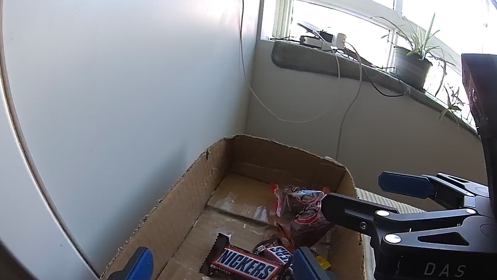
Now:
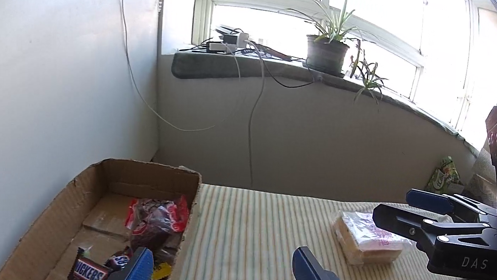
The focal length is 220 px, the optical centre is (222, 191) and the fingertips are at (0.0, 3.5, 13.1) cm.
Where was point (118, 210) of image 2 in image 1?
[250, 193]
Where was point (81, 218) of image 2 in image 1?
[206, 197]
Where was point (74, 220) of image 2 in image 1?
[201, 199]
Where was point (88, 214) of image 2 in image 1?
[213, 194]
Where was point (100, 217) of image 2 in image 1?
[230, 199]
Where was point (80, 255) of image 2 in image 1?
[224, 243]
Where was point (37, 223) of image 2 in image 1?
[167, 199]
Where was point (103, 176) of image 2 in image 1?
[231, 154]
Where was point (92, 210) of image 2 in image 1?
[217, 190]
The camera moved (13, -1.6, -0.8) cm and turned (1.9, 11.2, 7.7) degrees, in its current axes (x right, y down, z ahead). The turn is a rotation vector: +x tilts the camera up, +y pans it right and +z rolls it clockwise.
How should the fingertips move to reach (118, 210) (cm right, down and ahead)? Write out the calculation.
Same point in image 1: (250, 193)
Lens distortion: too large to triangulate
Depth by eye: about 28.9 cm
Right of the camera: about -14.9 cm
Down from the camera: about 2.8 cm
Offset = (right, down, depth) - fingertips = (-14.9, 2.8, 28.9) - (0.0, 3.5, 13.1) = (-14.9, -0.7, 15.8) cm
Would closing now pinch that exact spot? no
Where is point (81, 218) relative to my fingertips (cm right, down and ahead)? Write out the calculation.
Same point in image 1: (206, 197)
Lens distortion: too large to triangulate
Depth by eye: about 25.7 cm
Right of the camera: about -19.6 cm
Down from the camera: about 3.8 cm
Offset = (right, down, depth) - fingertips = (-19.6, 3.8, 25.7) - (0.0, 3.5, 13.1) = (-19.6, 0.3, 12.6) cm
Would closing now pinch that exact spot? no
